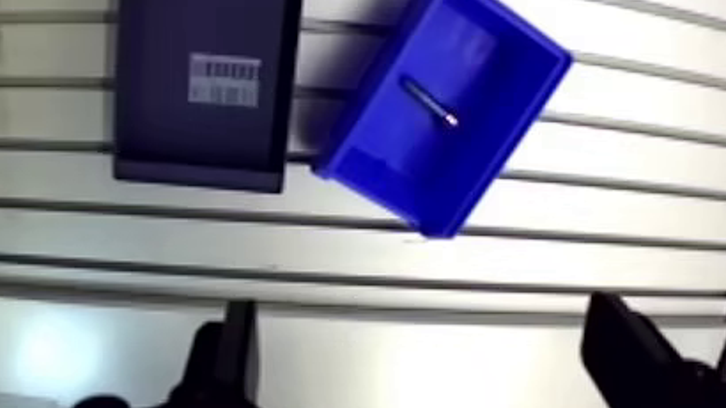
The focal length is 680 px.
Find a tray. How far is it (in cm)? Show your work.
Pixel: (209, 2)
Edge pixels: (117, 31), (297, 46)
Span in the image = sqrt((297 - 117)**2 + (46 - 31)**2) = 181 px
Real span ~ 12.7 cm
Distance from the camera = focal length * real span / span in the image = 680 * 12.7 / 181 = 47.7 cm
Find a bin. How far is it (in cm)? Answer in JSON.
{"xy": [383, 196], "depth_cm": 48.6}
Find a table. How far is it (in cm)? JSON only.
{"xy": [266, 240], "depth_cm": 53.8}
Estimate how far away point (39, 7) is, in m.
0.460
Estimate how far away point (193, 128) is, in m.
0.493
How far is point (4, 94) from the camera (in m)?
0.485
